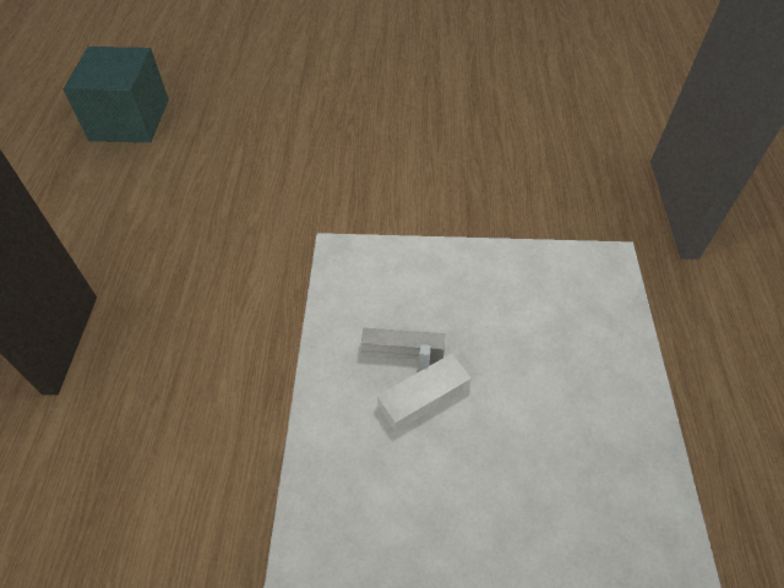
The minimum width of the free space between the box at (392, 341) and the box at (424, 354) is 0.3 inches.
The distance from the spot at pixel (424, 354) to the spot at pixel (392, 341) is 2.8 inches.
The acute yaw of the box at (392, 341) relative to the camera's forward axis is 85 degrees.
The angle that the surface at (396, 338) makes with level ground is 1 degree.
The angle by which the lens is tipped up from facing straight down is 36 degrees.
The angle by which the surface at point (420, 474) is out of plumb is 90 degrees.
